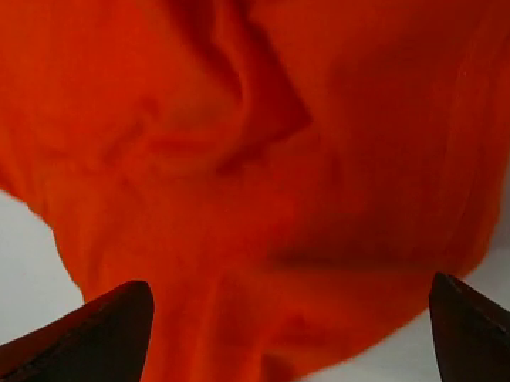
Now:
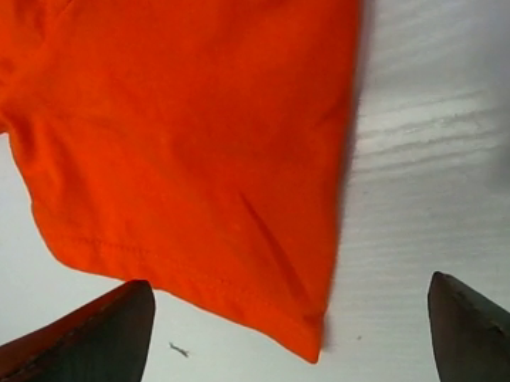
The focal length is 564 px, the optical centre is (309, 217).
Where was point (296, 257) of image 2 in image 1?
out of view
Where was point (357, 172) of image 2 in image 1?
out of view
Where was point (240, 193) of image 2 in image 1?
hidden
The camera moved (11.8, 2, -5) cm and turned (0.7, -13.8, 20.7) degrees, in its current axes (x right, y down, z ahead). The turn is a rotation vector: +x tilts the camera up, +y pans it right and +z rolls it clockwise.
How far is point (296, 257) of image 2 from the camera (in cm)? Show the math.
Match in image 1: out of view, so can't triangulate
Depth by eye ≈ 21.9 cm
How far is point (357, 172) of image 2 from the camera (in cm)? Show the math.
Match in image 1: out of view, so can't triangulate
Depth by eye ≈ 19.1 cm
